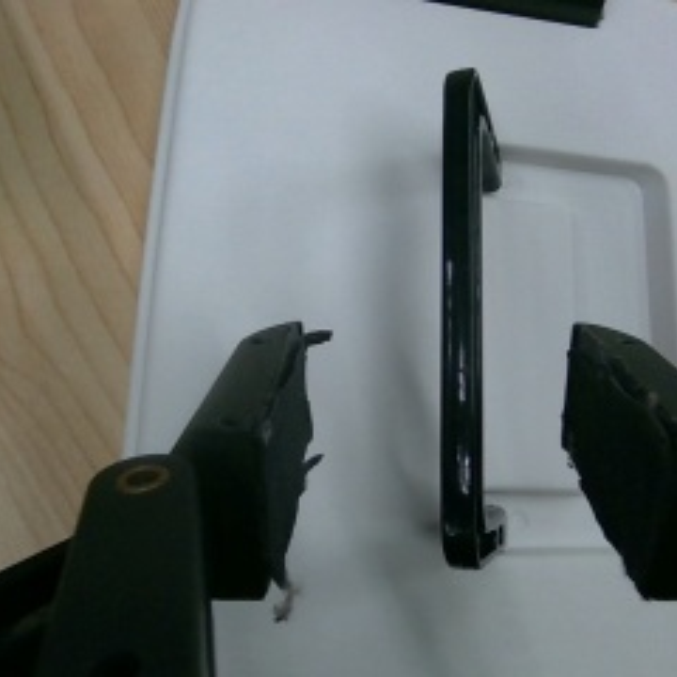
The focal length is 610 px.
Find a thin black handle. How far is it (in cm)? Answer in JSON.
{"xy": [475, 520], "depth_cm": 10.9}
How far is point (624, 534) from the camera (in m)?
0.083
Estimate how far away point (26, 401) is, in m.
0.162
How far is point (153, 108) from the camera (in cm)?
18.4
